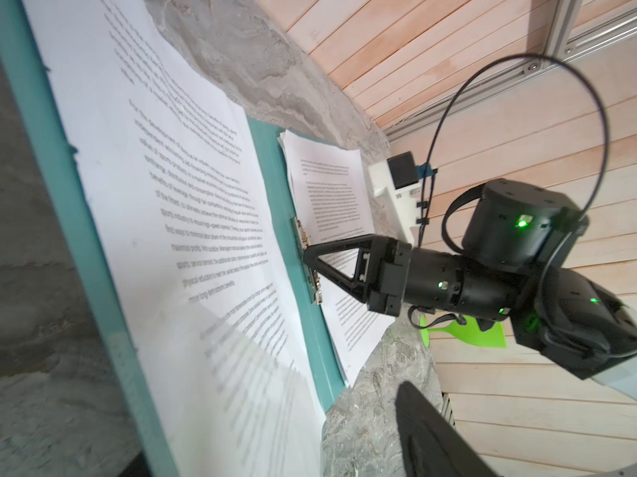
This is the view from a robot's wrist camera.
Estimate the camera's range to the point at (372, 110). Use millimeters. Approximately 712 millimeters
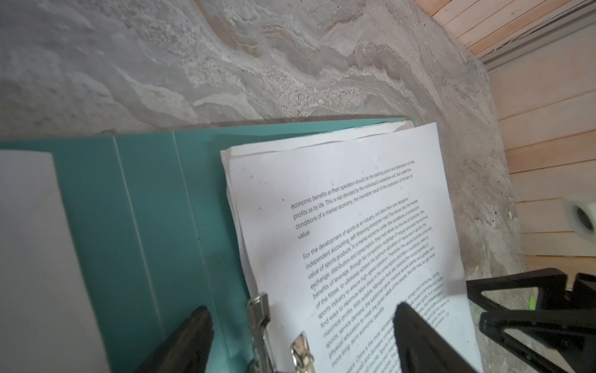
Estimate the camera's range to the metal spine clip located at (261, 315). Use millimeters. Approximately 107 millimeters
